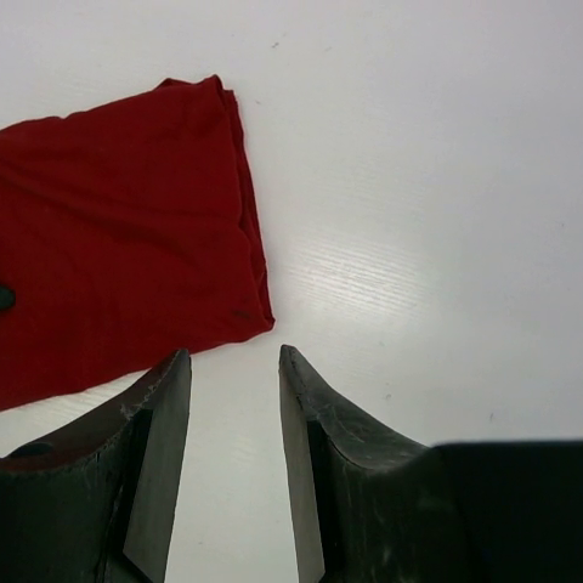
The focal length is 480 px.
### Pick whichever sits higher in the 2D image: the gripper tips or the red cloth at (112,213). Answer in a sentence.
In the 2D image, the red cloth at (112,213) appears higher than the gripper tips.

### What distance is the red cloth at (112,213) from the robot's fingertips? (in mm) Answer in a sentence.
The separation between the fingertips and the red cloth at (112,213) measures 260 millimeters.

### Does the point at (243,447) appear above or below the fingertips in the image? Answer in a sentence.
In the image, the point at (243,447) is below the fingertips.

